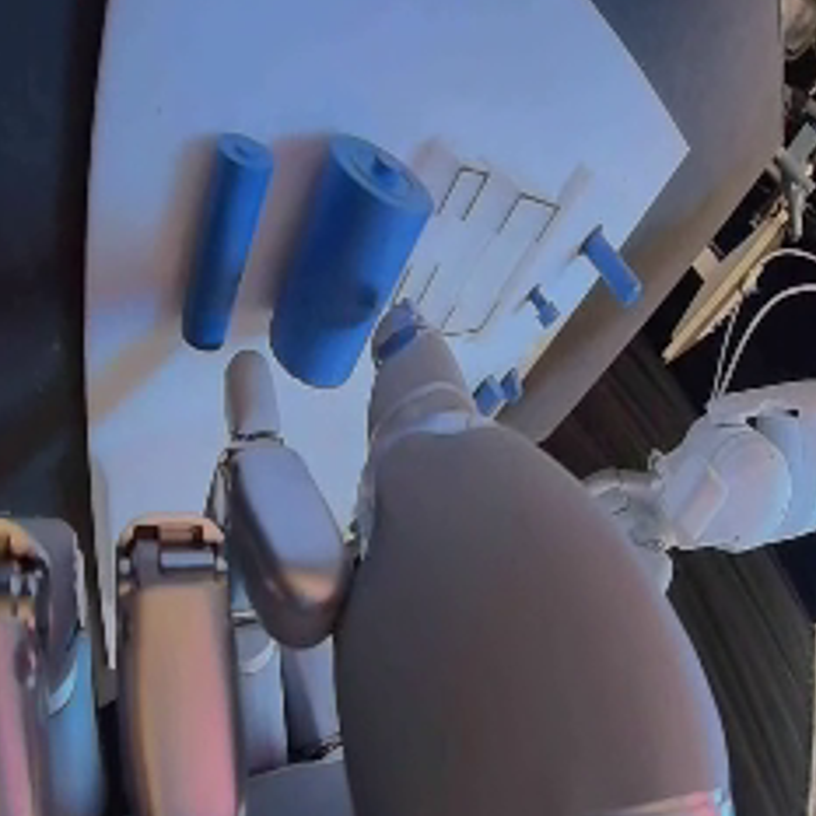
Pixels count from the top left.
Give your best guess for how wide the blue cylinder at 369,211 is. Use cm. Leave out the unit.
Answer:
3.1
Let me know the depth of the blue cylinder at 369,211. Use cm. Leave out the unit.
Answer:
11.7
